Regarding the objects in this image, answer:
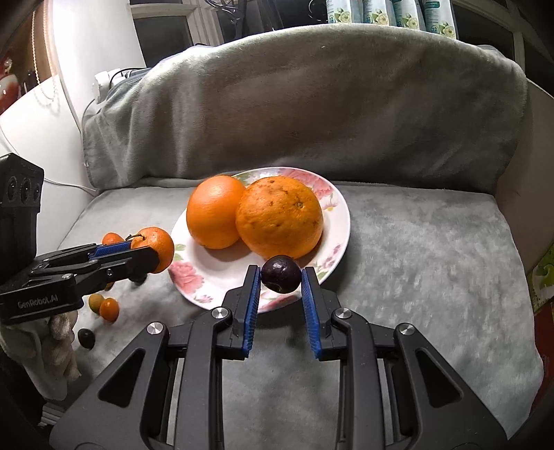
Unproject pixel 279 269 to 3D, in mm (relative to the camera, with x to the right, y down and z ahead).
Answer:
(1, 29, 117)

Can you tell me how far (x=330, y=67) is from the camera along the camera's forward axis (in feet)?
0.57

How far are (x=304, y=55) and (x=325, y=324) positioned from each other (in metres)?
0.23

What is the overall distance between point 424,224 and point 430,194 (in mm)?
55

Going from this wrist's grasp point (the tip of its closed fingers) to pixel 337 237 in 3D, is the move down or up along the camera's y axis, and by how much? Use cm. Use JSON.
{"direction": "up", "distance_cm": 2.1}

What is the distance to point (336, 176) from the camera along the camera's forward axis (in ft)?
0.88

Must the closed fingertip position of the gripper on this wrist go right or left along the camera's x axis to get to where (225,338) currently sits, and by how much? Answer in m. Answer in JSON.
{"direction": "left", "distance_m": 0.021}

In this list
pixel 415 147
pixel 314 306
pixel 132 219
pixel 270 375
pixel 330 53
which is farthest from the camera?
pixel 132 219

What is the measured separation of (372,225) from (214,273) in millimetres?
163

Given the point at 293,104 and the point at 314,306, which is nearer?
the point at 314,306

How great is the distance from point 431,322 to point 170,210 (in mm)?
343

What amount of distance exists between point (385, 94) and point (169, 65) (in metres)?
0.28

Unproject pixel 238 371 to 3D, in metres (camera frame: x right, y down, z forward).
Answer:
(-0.029, 0.113, 0.125)

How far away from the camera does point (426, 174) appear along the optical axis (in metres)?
0.22

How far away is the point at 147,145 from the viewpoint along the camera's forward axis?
11.82 inches

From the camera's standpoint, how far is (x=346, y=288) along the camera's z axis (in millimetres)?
161

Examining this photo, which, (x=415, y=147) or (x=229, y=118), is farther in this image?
(x=229, y=118)

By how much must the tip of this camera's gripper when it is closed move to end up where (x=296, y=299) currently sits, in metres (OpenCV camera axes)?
(0.011, 0.018, 0.007)

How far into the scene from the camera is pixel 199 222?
0.18 metres

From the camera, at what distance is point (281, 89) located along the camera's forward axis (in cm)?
20.3

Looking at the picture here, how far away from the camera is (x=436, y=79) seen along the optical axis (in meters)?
0.14

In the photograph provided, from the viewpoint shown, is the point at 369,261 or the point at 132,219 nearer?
the point at 369,261

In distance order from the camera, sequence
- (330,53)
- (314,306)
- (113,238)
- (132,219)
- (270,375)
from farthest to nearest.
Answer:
1. (132,219)
2. (113,238)
3. (330,53)
4. (270,375)
5. (314,306)

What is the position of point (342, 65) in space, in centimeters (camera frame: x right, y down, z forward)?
(6.4, -15.4, 16.8)

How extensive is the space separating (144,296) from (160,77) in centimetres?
28.8

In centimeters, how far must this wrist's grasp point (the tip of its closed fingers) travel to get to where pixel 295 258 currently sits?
4.2

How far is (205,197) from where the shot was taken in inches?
7.32
